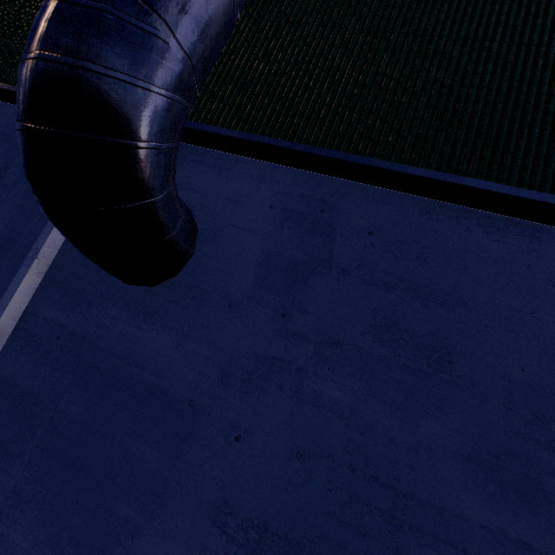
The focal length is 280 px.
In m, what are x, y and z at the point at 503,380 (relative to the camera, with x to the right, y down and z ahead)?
(1.65, 0.75, 2.03)

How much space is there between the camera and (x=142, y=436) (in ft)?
7.62

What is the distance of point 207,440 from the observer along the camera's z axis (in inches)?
88.0

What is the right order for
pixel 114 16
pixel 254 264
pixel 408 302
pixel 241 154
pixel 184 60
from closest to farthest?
pixel 114 16 → pixel 184 60 → pixel 408 302 → pixel 254 264 → pixel 241 154

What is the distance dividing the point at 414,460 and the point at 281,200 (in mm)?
2384

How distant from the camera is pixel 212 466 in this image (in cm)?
218

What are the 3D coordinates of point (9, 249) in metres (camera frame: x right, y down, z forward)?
(-2.73, -0.29, 2.83)

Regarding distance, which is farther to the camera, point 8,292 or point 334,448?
point 8,292

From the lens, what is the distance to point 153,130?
6.05 ft

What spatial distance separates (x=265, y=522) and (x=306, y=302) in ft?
5.42

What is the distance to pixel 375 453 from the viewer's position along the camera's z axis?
2031 mm

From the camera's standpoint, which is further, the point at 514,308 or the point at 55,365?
the point at 55,365

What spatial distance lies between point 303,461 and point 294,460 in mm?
65

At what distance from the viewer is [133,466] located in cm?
227

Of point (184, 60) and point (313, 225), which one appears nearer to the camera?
point (184, 60)

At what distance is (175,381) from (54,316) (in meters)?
1.49

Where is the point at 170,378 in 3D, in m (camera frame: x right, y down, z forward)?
(-0.93, 0.88, 2.42)

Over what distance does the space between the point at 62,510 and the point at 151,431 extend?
933 mm

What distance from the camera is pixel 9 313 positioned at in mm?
2734

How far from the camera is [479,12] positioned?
2.97 m

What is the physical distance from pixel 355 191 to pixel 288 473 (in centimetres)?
244

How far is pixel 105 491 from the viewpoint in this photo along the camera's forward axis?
2.25 meters

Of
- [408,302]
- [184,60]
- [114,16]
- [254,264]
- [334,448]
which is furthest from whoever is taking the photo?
[254,264]
